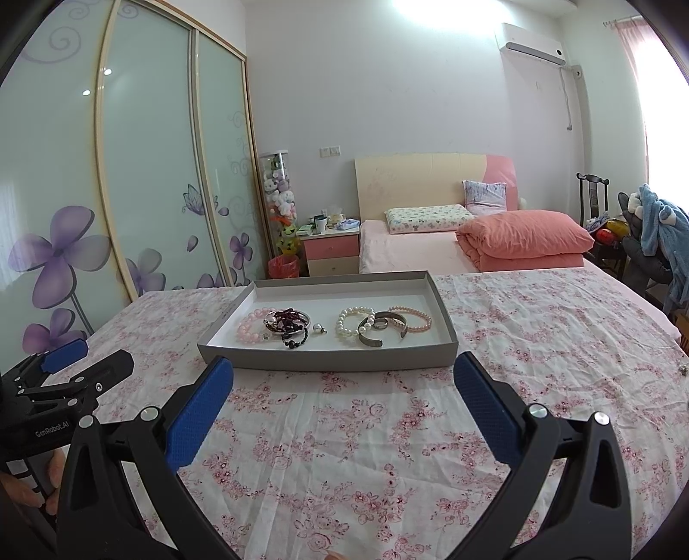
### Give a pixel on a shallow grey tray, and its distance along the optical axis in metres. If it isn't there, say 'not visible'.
(326, 359), 0.28 metres

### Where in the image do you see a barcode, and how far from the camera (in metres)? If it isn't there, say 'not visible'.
not visible

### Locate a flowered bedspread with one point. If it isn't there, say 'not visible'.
(366, 431)

